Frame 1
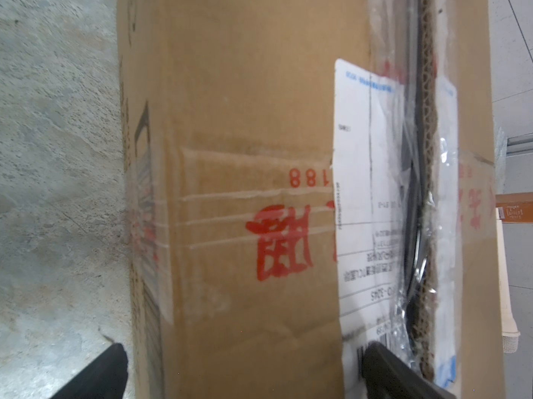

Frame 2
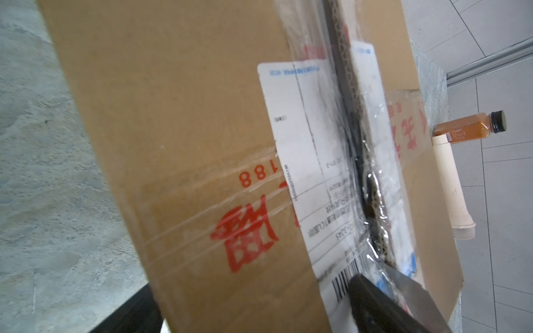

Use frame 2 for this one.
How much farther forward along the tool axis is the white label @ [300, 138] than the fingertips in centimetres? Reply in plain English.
The white label @ [300, 138]: 2.1 centimeters.

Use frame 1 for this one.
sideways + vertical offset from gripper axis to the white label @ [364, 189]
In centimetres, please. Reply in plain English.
Go 4.4 centimeters right and 5.4 centimeters up.

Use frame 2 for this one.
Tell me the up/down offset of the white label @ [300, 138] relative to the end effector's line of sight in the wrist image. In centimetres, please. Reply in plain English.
Jog 6.5 centimeters up.

